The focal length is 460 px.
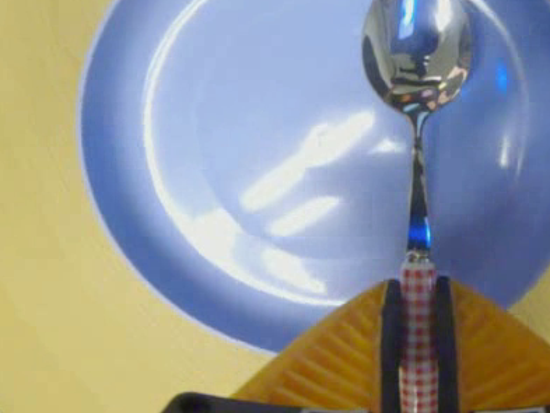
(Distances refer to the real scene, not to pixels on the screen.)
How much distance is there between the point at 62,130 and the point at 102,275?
0.084 meters

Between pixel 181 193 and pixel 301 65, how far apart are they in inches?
3.15

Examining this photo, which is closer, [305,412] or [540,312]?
[305,412]

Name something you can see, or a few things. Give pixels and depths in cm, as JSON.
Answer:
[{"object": "blue plate", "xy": [195, 146], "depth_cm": 18.9}, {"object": "spoon", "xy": [417, 44], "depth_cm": 14.2}]

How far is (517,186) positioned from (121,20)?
0.173 meters

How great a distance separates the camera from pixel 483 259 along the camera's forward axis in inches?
6.39

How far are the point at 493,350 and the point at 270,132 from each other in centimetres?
12.1

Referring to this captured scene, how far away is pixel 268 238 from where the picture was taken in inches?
7.52

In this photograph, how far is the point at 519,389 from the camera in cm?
8.3

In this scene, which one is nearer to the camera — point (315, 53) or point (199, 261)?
point (315, 53)

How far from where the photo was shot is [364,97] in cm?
16.5

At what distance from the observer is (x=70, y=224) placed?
229 millimetres

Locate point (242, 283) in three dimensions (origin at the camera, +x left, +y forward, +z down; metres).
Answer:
(0.015, 0.198, 0.038)

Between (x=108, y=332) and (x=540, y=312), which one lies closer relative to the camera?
(x=540, y=312)

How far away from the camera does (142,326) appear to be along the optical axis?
0.235 metres

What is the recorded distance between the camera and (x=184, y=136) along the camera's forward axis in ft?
0.620

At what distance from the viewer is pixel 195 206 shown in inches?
7.70

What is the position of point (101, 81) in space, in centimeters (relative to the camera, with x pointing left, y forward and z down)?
(7.5, 17.5, -5.2)
